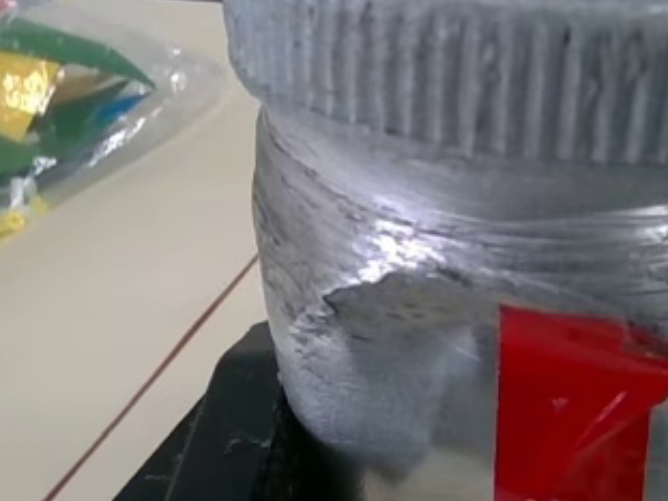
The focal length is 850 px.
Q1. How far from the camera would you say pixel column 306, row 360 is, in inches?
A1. Estimated at 2.6 inches.

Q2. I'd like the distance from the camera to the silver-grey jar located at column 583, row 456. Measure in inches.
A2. Around 2.2 inches.

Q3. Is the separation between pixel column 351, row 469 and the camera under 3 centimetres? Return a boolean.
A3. false

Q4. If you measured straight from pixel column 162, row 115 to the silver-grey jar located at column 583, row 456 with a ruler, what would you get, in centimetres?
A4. Roughly 44.0 centimetres.

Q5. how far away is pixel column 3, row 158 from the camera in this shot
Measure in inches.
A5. 16.0 inches from the camera.

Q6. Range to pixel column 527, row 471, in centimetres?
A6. It's 5.9 centimetres away.

